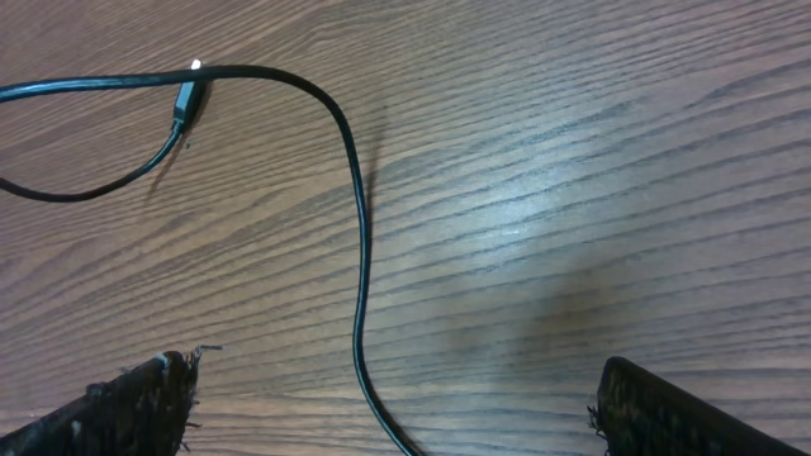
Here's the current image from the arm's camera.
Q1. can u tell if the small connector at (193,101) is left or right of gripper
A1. left

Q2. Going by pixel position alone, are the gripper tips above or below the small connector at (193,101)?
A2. below

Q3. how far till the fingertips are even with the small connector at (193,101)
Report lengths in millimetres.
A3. 200

